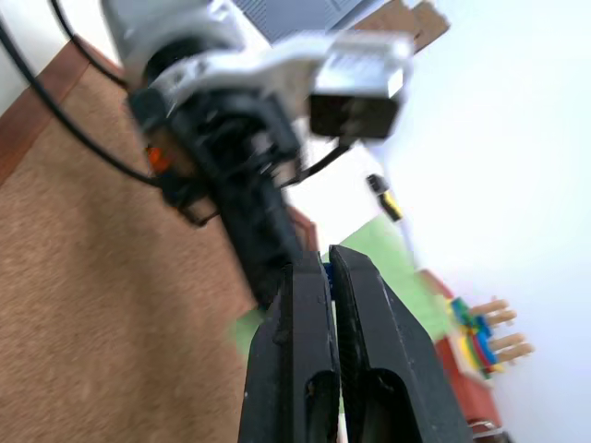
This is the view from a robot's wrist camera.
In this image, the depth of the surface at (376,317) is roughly 68 mm.
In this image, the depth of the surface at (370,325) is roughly 67 mm.
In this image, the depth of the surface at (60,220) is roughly 189 mm.
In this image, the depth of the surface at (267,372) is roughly 62 mm.
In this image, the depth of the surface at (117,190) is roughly 229 mm.
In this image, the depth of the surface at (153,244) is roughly 232 mm.
